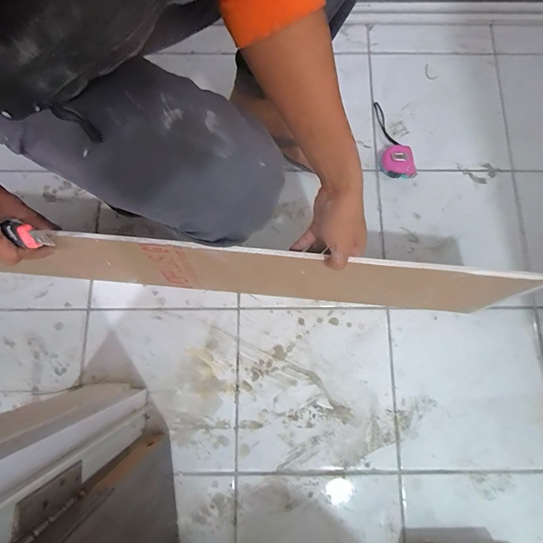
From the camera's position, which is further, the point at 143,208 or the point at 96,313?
the point at 96,313

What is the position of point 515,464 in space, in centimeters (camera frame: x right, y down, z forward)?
(44.9, 35.6, 57.7)

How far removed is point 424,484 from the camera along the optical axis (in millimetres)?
575

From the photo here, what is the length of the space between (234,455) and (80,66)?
607mm

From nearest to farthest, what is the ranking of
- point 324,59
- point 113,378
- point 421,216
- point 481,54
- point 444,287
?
point 324,59 → point 444,287 → point 113,378 → point 421,216 → point 481,54

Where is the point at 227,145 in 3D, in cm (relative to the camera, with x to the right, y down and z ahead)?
(-4.5, -13.0, 32.2)

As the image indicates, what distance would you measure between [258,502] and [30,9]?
0.709 m

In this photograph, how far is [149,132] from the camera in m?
0.310

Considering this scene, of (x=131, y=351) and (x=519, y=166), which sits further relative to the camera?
(x=519, y=166)

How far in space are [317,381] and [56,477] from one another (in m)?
0.416

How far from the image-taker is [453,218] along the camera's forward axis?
26.27 inches

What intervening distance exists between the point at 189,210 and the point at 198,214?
0.011m

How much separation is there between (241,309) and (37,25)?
48.9 cm

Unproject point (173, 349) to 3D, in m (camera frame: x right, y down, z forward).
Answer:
(-0.191, 0.151, 0.611)

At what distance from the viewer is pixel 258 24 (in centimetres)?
29.9

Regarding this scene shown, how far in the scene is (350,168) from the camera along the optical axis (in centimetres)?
36.6

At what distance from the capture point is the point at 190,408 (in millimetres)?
594

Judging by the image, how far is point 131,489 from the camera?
17.79 inches

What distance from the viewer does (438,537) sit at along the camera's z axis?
0.555m

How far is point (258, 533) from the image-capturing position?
0.558m

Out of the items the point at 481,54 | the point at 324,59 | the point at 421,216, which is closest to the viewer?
the point at 324,59

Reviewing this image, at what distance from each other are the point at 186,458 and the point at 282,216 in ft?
1.653

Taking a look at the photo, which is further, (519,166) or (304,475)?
(519,166)
